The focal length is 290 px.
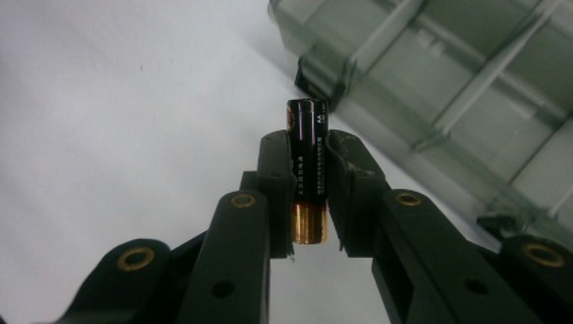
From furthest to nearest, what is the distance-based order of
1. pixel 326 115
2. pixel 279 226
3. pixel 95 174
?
1. pixel 95 174
2. pixel 326 115
3. pixel 279 226

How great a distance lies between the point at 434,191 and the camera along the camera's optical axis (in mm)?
154

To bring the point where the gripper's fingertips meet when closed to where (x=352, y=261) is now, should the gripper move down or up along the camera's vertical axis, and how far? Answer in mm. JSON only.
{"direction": "down", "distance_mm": 46}

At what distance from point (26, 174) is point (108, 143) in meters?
0.059

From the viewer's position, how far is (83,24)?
19.5 cm

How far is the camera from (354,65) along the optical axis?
0.129 m

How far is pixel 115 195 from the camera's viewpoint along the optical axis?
0.579ft

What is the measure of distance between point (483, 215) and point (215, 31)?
182mm

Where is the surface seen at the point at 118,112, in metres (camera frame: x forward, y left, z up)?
(0.183, 0.105, 0.031)

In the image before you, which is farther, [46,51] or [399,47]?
[46,51]

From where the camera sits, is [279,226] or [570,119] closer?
[279,226]

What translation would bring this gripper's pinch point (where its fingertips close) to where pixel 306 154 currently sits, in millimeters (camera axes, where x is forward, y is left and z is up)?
(-19, 2, 9)

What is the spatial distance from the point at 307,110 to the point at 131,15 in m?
0.167

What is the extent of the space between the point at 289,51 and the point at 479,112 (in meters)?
0.110

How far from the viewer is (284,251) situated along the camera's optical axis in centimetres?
7.8

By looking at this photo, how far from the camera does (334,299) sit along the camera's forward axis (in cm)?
15.5

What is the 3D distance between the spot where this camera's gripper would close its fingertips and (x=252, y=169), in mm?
62

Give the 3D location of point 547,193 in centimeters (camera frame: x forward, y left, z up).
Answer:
(14.6, -13.2, -1.6)

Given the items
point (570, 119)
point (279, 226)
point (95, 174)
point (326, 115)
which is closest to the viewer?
point (279, 226)

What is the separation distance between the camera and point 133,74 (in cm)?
18.5

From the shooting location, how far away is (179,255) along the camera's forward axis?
6.5 cm

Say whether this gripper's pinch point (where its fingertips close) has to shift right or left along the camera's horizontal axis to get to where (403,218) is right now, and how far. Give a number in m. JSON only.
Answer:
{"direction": "right", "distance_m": 0.017}

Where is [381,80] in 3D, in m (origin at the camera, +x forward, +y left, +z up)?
(0.165, -0.054, 0.046)

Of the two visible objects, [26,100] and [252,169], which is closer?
[252,169]

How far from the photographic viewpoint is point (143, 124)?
18.0 centimetres

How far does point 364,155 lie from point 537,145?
0.126 m

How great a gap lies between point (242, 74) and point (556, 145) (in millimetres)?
170
